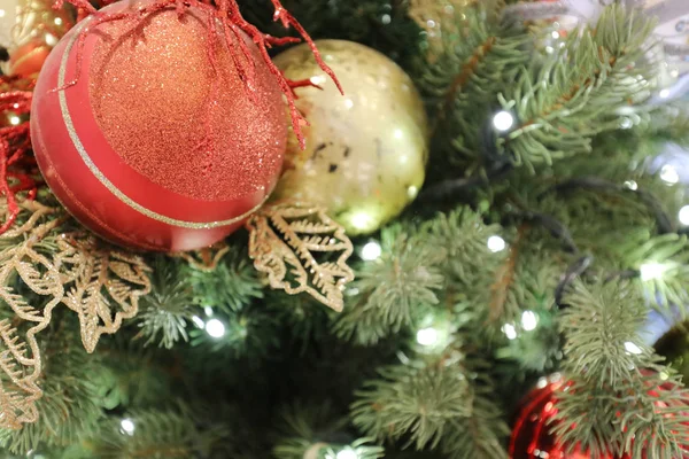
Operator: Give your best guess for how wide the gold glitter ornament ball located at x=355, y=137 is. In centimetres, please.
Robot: Approx. 8.1 cm
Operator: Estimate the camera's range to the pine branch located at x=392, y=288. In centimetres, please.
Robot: Approx. 32.0 cm
